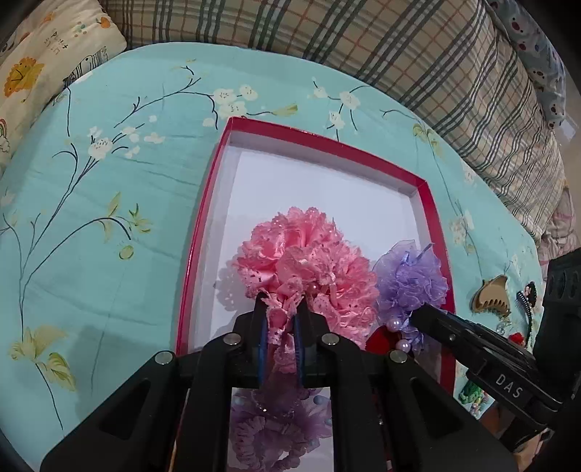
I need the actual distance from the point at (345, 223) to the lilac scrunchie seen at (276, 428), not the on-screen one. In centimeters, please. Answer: It comes to 15.6 cm.
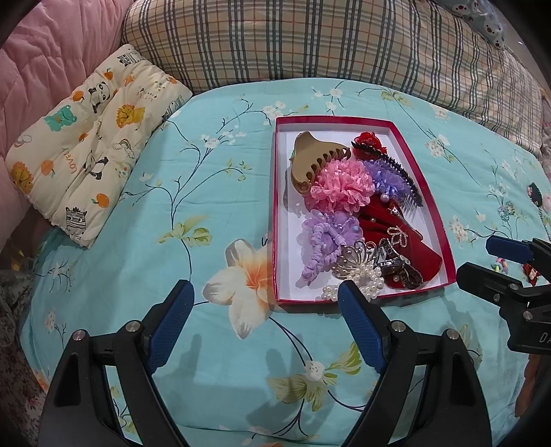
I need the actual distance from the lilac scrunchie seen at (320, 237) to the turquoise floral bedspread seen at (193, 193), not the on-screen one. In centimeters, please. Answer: It comes to 18.9 cm.
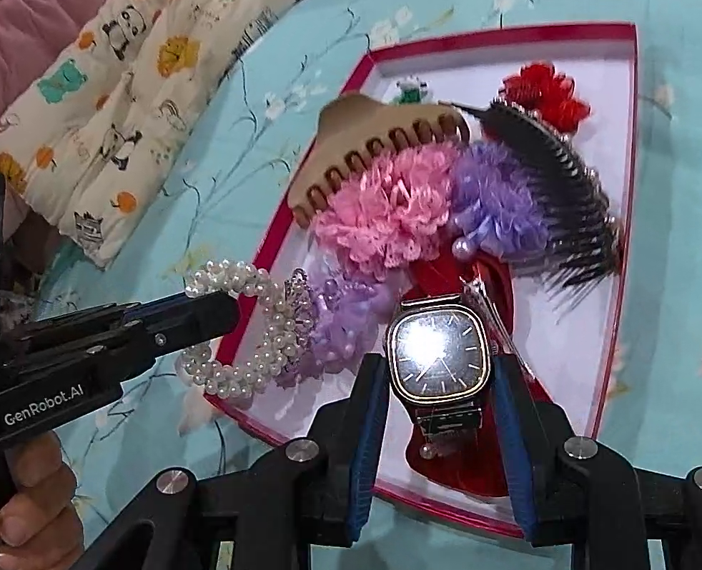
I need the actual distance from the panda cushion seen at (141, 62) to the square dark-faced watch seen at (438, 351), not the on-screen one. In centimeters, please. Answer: It comes to 55.8 cm.
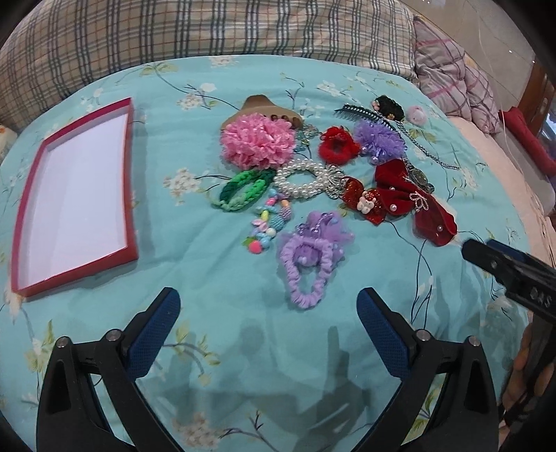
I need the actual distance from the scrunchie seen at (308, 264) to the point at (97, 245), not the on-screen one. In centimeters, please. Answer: It comes to 21.7 cm.
